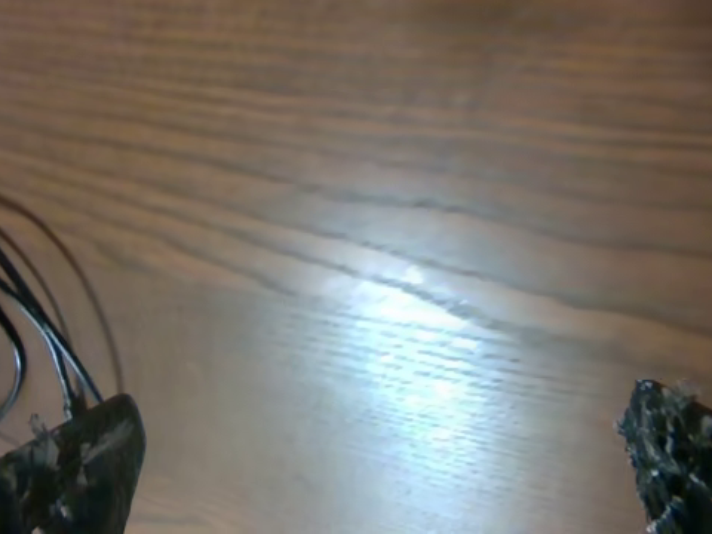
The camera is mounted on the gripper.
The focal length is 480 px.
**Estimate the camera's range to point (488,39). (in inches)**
I'd estimate 6.3in.

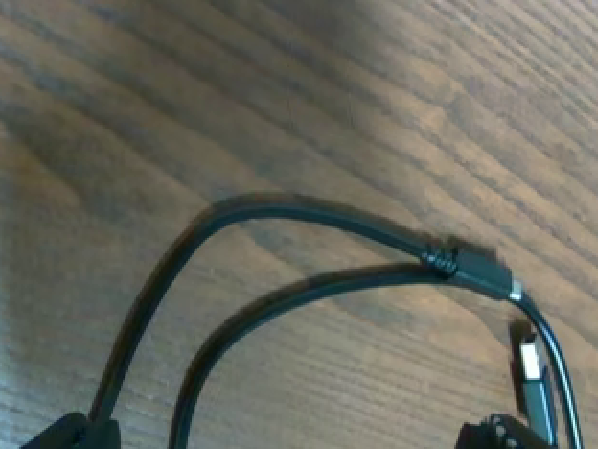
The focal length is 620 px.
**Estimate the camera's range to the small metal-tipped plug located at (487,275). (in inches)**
I'd estimate 8.0in.

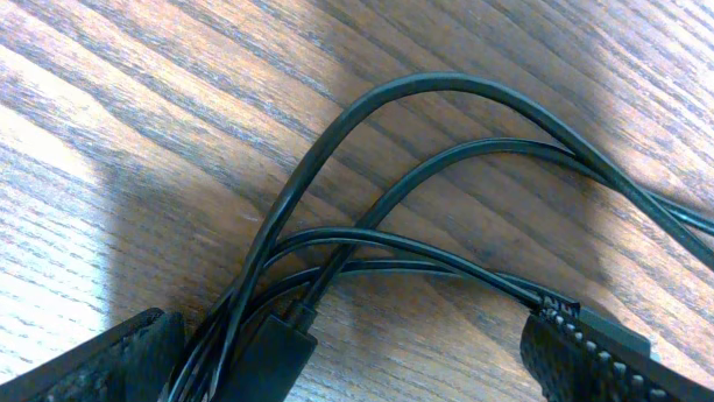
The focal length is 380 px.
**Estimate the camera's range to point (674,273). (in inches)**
I'd estimate 4.9in.

